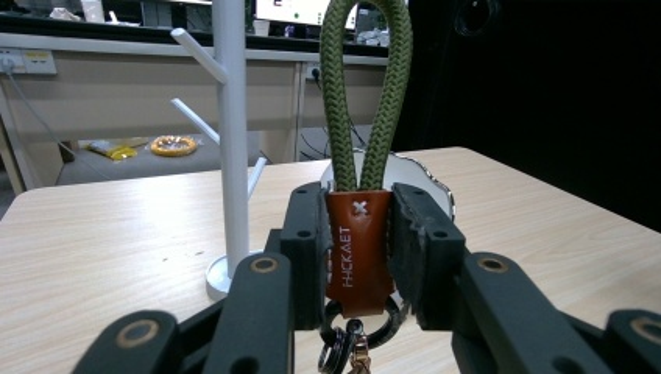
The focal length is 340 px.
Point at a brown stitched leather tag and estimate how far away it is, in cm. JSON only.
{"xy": [360, 285], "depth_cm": 9.7}
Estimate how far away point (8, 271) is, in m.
0.30
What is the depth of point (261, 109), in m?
1.59
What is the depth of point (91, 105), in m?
1.30
